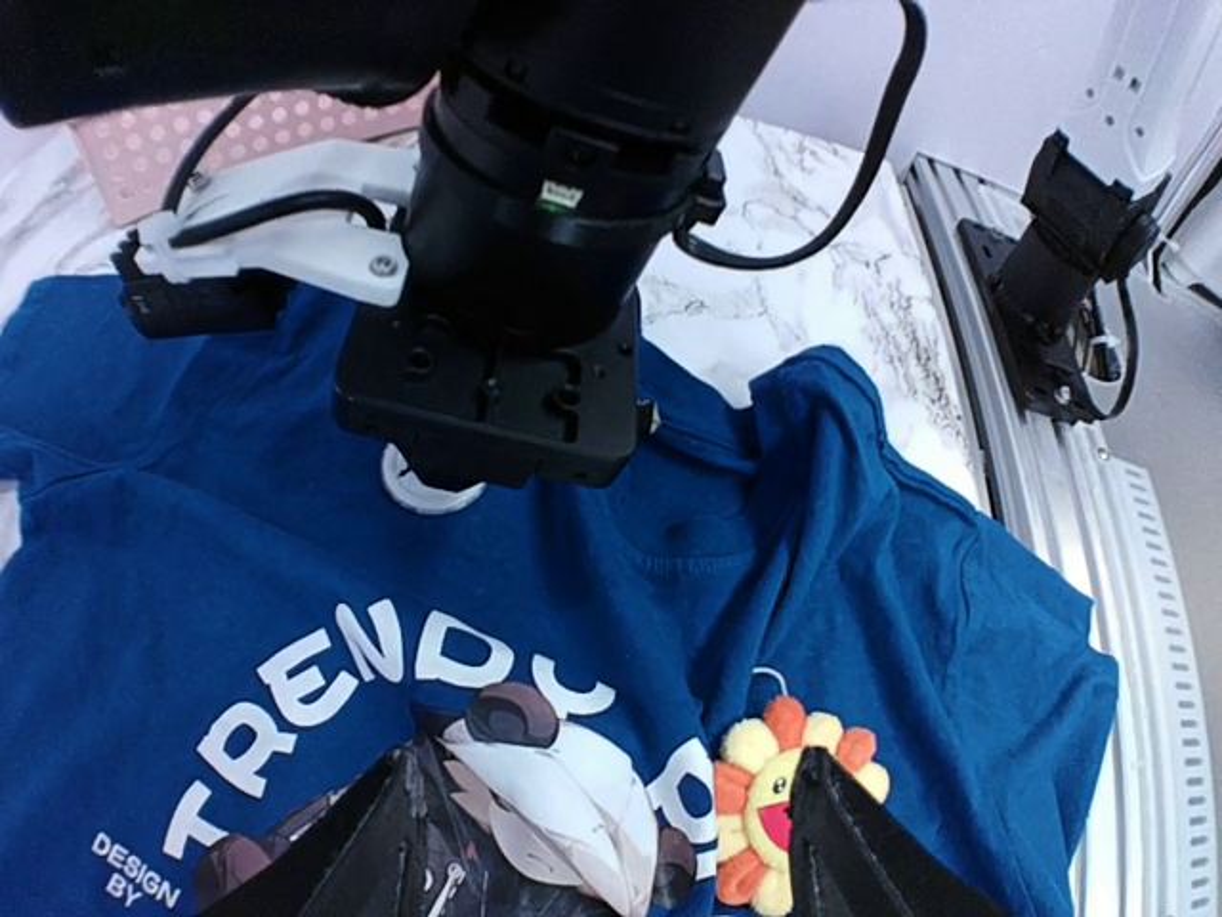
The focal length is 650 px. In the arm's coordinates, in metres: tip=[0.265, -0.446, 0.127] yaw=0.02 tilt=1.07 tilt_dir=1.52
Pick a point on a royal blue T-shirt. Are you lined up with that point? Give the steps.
Royal blue T-shirt: at (231, 621)
Where the gripper would land if lowered straight down: (563, 814)
Error right in the picture ≈ -0.116 m
Error up in the picture ≈ 0.053 m
Picture right, in the arm's axes = (cos(yaw), sin(yaw)) = (cos(0.02), sin(0.02)) = (1.000, 0.020)
Picture up, in the arm's axes = (-sin(yaw), cos(yaw)) = (-0.020, 1.000)
Move = error right × picture right + error up × picture up = -0.116 × (1.000, 0.020) + 0.053 × (-0.020, 1.000) = (-0.117, 0.051) m
Goal = tip + move = (0.265, -0.446) + (-0.117, 0.051) = (0.148, -0.395) m
Length of the move = √((-0.117)² + 0.051²) = 0.128 m
Lined up (within 0.02 m)? 0.128 ≥ 0.02, so no
